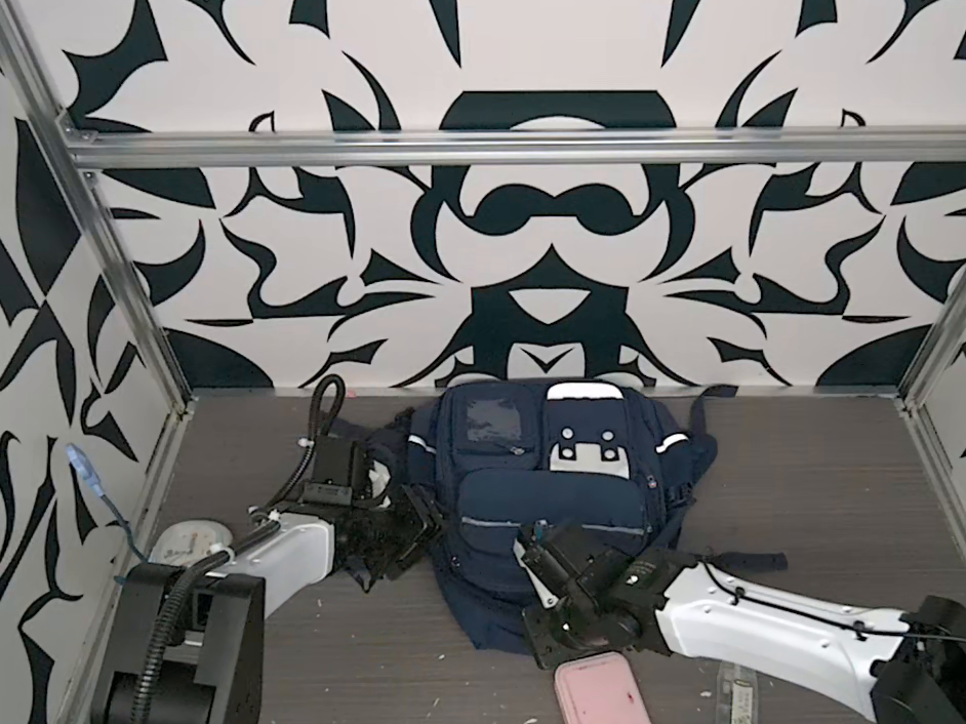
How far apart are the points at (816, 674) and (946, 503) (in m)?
0.782
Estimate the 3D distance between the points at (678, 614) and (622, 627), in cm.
5.2
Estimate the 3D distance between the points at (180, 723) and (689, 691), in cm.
60.6
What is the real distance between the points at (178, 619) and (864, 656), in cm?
47.0
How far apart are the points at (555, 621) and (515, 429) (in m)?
0.409
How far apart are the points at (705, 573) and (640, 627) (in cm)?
7.0
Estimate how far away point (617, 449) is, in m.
1.109
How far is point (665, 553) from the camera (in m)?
0.666
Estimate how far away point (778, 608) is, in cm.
56.4
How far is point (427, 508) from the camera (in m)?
0.897
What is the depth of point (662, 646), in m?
0.636
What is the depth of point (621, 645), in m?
0.647
